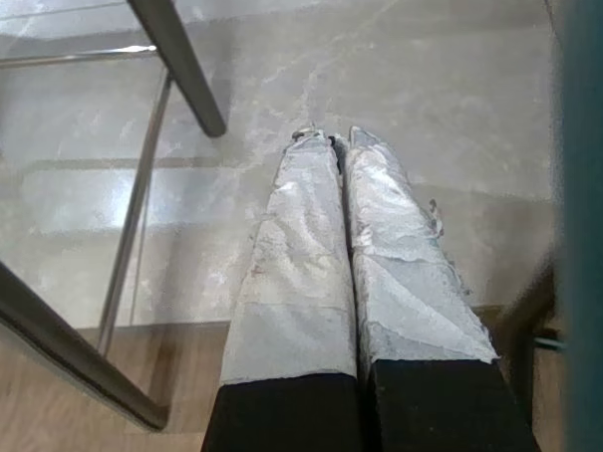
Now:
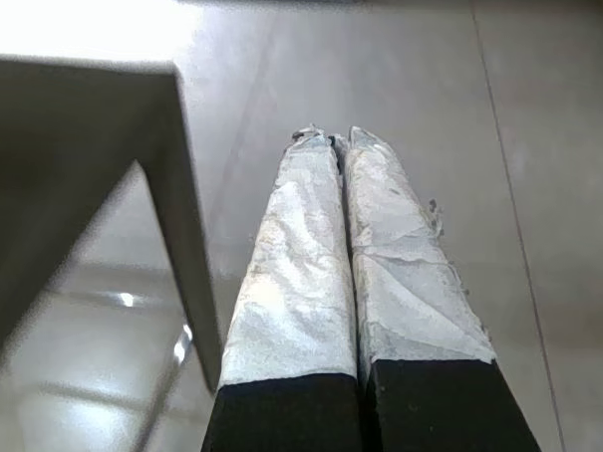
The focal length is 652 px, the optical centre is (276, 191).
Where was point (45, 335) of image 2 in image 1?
[30, 116]
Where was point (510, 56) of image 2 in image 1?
out of view
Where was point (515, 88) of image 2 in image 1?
out of view
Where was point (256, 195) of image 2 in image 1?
out of view
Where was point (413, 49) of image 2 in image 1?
out of view
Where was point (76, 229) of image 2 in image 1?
out of view
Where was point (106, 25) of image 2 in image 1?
out of view
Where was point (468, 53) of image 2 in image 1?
out of view
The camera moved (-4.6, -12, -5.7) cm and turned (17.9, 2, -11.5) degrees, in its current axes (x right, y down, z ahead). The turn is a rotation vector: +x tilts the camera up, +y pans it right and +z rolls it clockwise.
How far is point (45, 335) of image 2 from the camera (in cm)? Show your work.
Same point in image 1: (30, 116)
Lens distortion: small
With the camera's turn undone = (30, 116) rotated by (-17.9, -2, 11.5) degrees = (3, 269)
Shift in y = 269 - 335 = -66 px
Pixels from centre = 269 - 191 = 78 px
Depth = (focal length * move down - pixels from centre * move ahead) / shift = (652 * (-12) - 78 * (-5.7)) / (-66) = (-7824 - (-444.6)) / (-66) = -7379.4 / (-66) = 111.8 cm
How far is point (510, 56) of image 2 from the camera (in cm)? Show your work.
Same point in image 1: out of view, so can't triangulate
Estimated depth: about 183.6 cm
